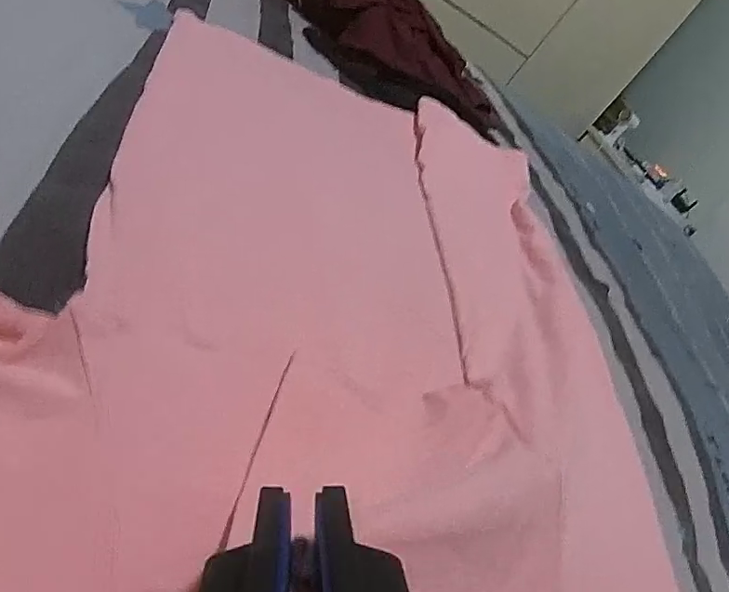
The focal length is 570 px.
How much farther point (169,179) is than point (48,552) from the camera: 15 cm.
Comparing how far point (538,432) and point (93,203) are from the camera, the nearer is point (93,203).
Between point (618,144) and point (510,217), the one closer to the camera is point (510,217).
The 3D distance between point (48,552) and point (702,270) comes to 160 cm.
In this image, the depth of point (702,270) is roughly 136 cm.
